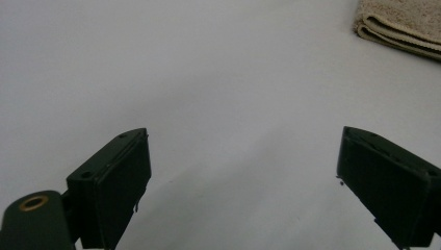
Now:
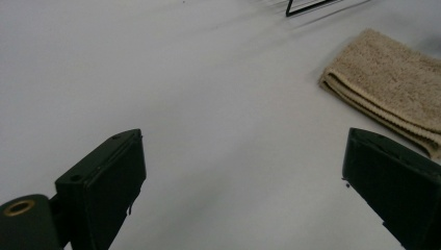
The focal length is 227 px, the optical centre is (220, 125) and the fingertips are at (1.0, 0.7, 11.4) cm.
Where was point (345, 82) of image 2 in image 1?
[386, 23]
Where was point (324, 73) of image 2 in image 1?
[361, 18]
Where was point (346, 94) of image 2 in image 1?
[389, 35]
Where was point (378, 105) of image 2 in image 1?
[423, 39]
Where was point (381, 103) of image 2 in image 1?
[426, 36]
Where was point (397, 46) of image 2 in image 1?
out of view
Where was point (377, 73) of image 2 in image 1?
[409, 10]
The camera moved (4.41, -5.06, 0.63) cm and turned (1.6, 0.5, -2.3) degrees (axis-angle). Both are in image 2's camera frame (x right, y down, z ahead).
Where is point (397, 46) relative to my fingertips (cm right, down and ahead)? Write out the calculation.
Match in image 1: out of view, so can't triangulate
Estimated depth ≈ 25.7 cm
Right of the camera ≈ 20.3 cm
Down from the camera ≈ -9.0 cm
From the fingertips = (right, down, depth) - fingertips = (20.3, -9.0, 25.7) - (1.0, 0.7, 11.4) = (19.3, -9.7, 14.3) cm
Between the fingers? no
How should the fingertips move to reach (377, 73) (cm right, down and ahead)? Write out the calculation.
Match in image 1: (409, 10)
Lens distortion: small
With the camera's turn undone = (409, 10) rotated by (-1.6, -0.5, 2.3) degrees = (407, 26)
Parallax in y = 26 - 73 = -47 px
Pixels from centre = 26 - 125 = -99 px
Depth = (focal length × move down - pixels from centre × move ahead) / parallax = (227 × (-5.06) - (-99) × 0.63) / (-47) = (-1148.62 - (-62.37)) / (-47) = -1086.25 / (-47) = 23.1 cm
Right of the camera ≈ 16.1 cm
Down from the camera ≈ -5.4 cm
From the fingertips = (right, down, depth) - fingertips = (16.1, -5.4, 23.1) - (1.0, 0.7, 11.4) = (15.1, -6.1, 11.7) cm
Between the fingers? no
